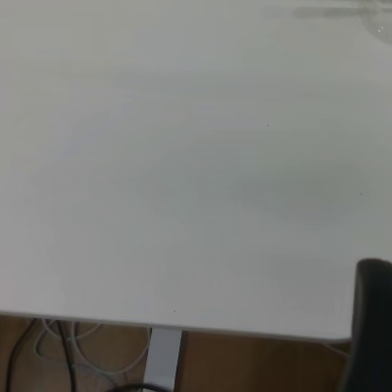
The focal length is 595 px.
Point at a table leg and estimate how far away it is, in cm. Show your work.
Pixel: (167, 358)
Opposite edges: (149, 355), (176, 359)
Apparent span = sqrt((176 - 149)^2 + (359 - 355)^2) = 27 px
Physical span ≈ 5.5 cm
Distance = focal length * physical span / apparent span = 595 * 5.5 / 27 = 121.2 cm
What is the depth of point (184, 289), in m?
0.45
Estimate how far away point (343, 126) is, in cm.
51.4
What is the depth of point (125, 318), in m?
0.45
